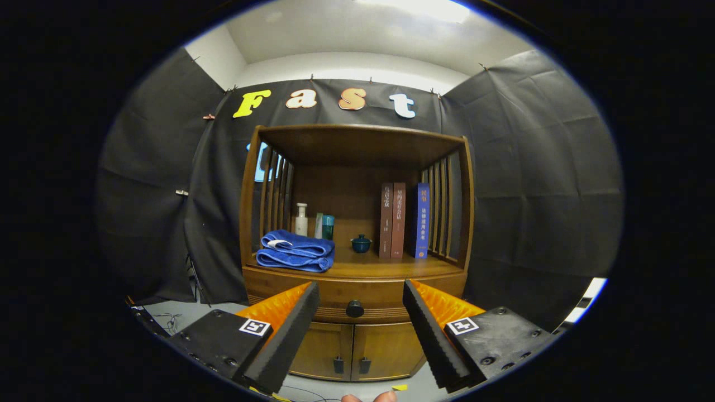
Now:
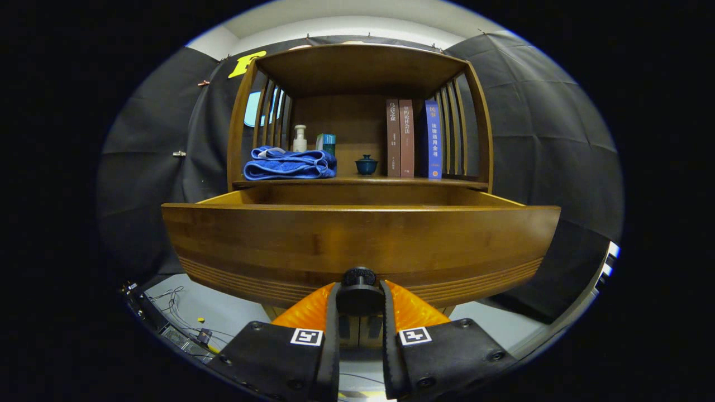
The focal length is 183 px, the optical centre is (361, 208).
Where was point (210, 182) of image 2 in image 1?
[210, 227]
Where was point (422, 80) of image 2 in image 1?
[417, 157]
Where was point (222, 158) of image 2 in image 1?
[223, 207]
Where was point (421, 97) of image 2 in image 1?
[416, 169]
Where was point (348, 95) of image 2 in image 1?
[347, 167]
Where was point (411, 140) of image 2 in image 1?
[402, 224]
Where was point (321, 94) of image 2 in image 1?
[321, 165]
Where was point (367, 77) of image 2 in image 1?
[365, 156]
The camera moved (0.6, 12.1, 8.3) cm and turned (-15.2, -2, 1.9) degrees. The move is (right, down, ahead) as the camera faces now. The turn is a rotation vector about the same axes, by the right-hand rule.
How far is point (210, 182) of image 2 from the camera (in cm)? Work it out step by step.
Same point in image 1: (210, 227)
Lens distortion: too large to triangulate
Depth ≈ 86.5 cm
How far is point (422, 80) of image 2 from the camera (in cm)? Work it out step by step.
Same point in image 1: (417, 157)
Lens distortion: too large to triangulate
Depth ≈ 40.9 cm
